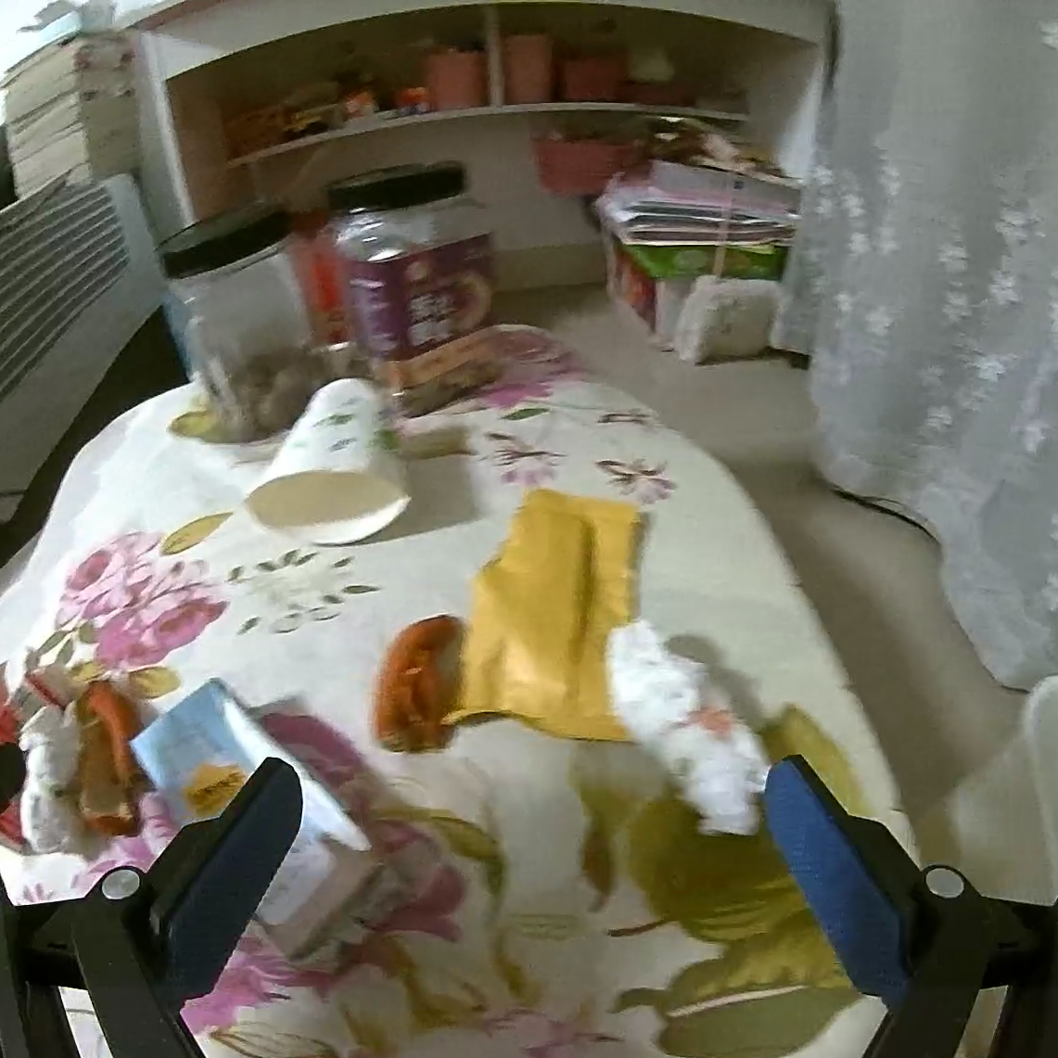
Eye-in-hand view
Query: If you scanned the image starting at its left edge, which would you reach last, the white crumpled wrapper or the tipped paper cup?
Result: the white crumpled wrapper
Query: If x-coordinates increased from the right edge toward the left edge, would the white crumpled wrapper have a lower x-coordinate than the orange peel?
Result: yes
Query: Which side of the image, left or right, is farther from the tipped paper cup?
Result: right
